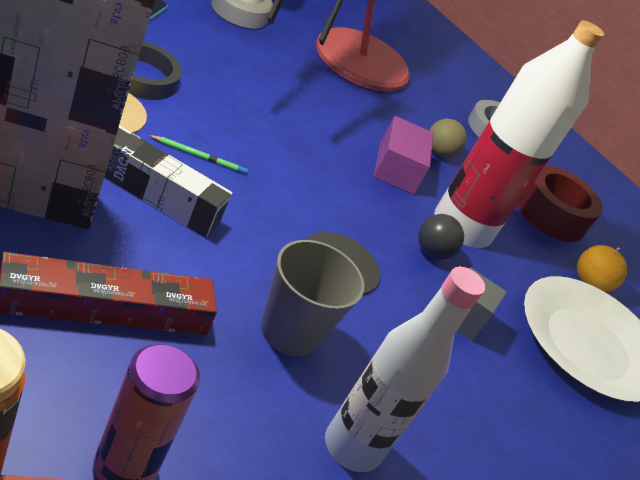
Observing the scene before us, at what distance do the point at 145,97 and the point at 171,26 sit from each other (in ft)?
0.67

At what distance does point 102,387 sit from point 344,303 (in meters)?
0.25

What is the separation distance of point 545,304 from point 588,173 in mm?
410

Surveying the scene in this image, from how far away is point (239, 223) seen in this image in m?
1.00

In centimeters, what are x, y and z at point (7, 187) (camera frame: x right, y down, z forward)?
(-30.9, -5.2, 86.2)

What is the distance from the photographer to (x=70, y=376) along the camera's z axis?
76.4 centimetres

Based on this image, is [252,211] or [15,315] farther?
[252,211]

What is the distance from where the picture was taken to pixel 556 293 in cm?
111.6

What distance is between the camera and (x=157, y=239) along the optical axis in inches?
36.61

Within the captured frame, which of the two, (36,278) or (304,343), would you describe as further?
(304,343)

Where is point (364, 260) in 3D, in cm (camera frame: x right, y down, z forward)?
(5.3, 2.4, 103.0)

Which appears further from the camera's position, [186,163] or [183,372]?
[186,163]

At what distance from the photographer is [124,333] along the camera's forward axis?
0.82 m

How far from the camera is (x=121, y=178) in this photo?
0.96 m

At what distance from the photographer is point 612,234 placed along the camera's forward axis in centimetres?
130.6

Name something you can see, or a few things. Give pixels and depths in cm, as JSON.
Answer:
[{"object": "bottle", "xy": [401, 376], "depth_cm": 72.3}, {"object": "plate", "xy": [587, 334], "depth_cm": 109.1}]

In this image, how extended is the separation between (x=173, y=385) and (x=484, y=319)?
0.46 m

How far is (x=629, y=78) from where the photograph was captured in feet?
12.37
